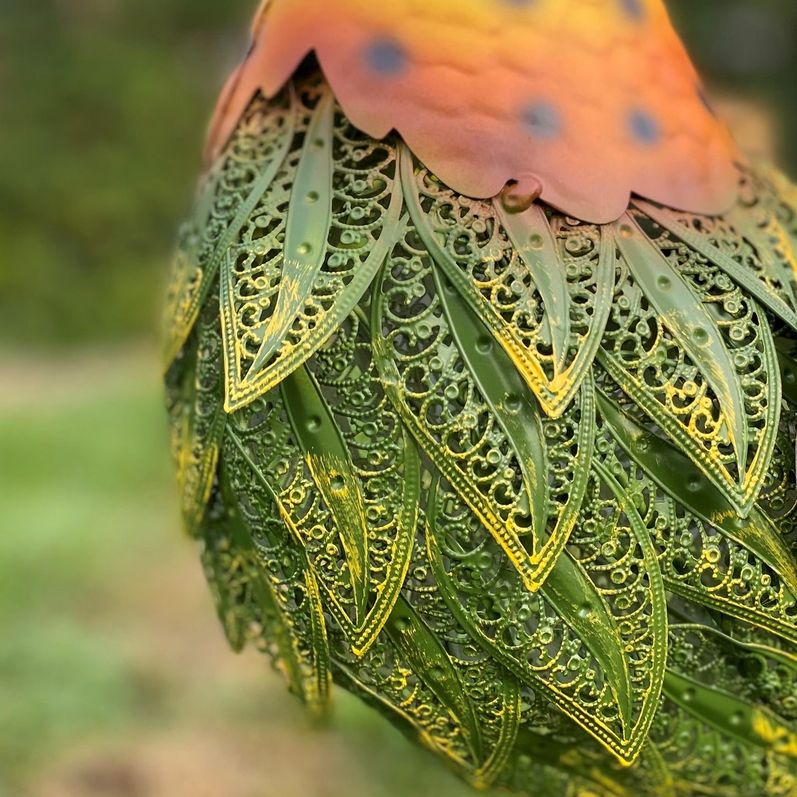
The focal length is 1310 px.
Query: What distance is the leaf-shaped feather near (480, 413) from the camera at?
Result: The camera is 23.8 centimetres from the leaf-shaped feather near (480, 413).
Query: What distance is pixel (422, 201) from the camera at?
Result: The camera is 24.6 centimetres from pixel (422, 201).
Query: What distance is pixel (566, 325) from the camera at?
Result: The camera is 23.7 centimetres from pixel (566, 325).
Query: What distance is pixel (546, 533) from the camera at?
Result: The camera is 23.9 centimetres from pixel (546, 533).
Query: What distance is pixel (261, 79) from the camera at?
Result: The camera is 26.8 centimetres from pixel (261, 79).
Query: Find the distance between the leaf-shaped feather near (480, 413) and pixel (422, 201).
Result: roughly 4.2 centimetres
